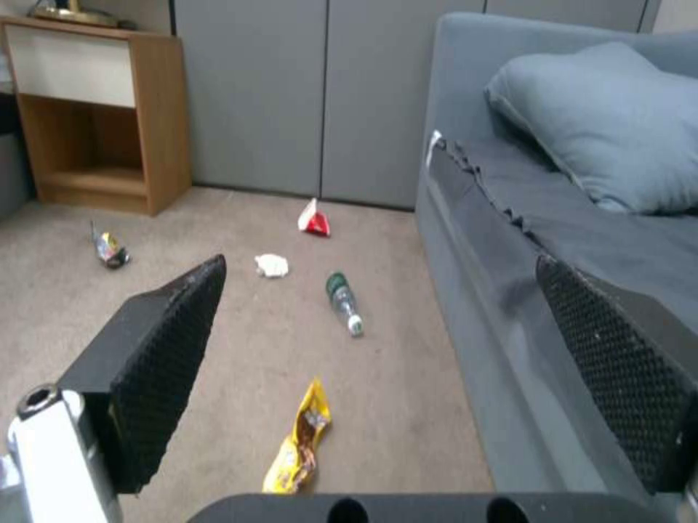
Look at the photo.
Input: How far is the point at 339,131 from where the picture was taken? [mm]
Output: 1387 millimeters
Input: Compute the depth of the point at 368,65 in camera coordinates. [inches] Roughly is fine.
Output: 51 inches
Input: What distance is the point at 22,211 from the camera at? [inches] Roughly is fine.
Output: 44 inches
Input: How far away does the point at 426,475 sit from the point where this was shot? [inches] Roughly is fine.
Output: 22 inches
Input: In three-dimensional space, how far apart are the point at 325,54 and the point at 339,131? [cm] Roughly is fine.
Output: 22 centimeters
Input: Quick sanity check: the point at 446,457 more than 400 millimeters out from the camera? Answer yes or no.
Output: Yes
